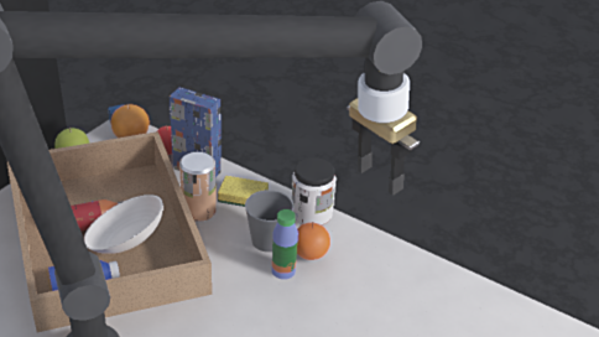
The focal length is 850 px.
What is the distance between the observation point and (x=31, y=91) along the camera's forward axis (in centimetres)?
191.0

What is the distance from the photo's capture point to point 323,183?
60.83 inches

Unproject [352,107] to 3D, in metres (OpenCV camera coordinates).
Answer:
(0.076, -0.089, 1.245)

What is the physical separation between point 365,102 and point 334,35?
0.14 meters

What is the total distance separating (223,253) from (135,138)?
320 mm

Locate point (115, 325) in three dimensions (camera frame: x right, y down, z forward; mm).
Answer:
(-305, 260, 1383)

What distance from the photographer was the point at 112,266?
142.8 cm

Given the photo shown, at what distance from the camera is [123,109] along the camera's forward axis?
5.774ft

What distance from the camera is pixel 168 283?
4.589 ft

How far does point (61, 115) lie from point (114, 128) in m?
0.33

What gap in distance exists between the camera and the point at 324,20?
1096 millimetres

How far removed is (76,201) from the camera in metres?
1.62

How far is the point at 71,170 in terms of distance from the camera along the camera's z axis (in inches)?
65.59

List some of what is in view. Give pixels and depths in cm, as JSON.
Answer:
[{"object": "bowl", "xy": [124, 224], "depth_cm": 153.3}, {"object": "sponge", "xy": [239, 190], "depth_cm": 164.2}, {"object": "can", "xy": [198, 185], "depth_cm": 154.1}, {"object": "bottle", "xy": [285, 245], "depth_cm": 144.1}]

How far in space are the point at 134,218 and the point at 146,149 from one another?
0.694 ft
